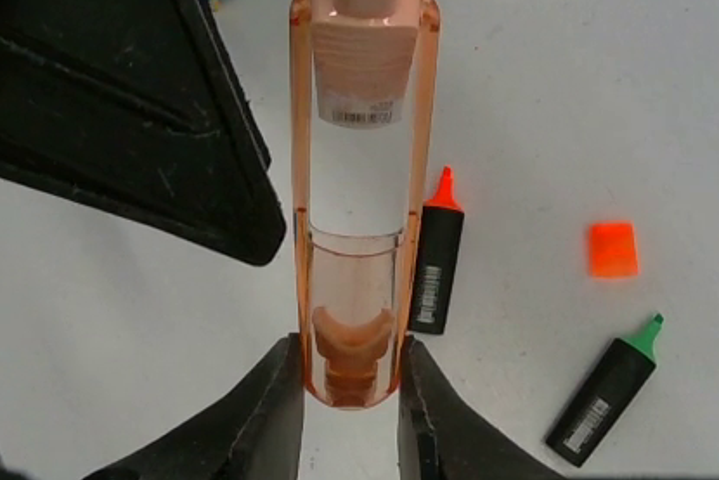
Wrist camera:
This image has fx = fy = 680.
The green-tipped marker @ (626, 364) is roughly 1 inch across.
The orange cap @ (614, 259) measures 1 inch across.
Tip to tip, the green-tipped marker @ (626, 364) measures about 4 inches.
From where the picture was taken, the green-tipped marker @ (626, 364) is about 15 inches away.
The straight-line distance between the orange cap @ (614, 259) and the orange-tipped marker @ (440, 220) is 4 inches.
